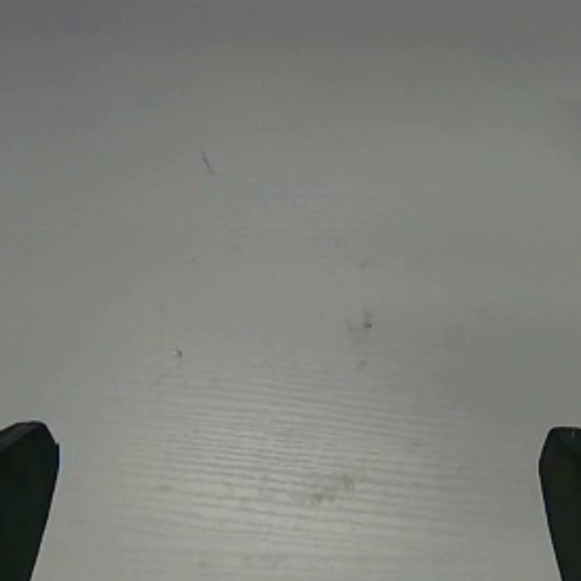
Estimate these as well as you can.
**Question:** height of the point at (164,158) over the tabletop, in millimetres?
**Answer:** 0 mm

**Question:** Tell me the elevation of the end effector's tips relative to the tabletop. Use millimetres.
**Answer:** 235 mm

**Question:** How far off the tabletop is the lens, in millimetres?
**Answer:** 378 mm

